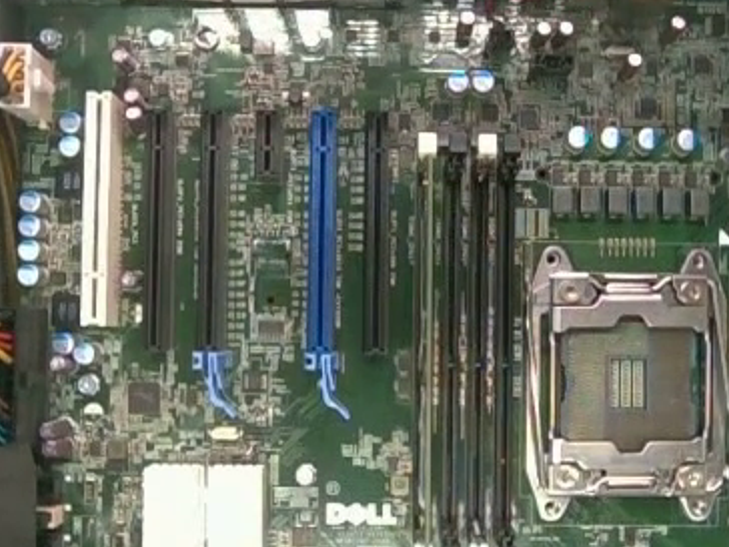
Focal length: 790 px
Question: Roughly how far is the spot at pixel (309, 437) from the motherboard located at (283, 433) in the actual scene in centimetres? Tell me briefly.
Answer: Looks like 1.0 centimetres.

Question: Roughly how far is the spot at pixel (677, 355) from the spot at pixel (305, 117) in the actual scene in centimetres? Tell me briefly.
Answer: Looks like 16.8 centimetres.

Question: Roughly how far is the spot at pixel (89, 453) from the spot at pixel (297, 95) in the actual scene in centimetres? Tell me briefly.
Answer: Looks like 15.7 centimetres.

Question: Roughly how far is the spot at pixel (141, 517) from the spot at pixel (617, 261) in the actual scene in centimetres? Tell me briefly.
Answer: Looks like 20.6 centimetres.

Question: Find out if the spot at pixel (309, 437) is farther than 63 centimetres from the camera
Answer: No.

Question: depth of the motherboard located at (283, 433)
Measure in centimetres. Tell me briefly.
Answer: It's about 29.7 centimetres away.

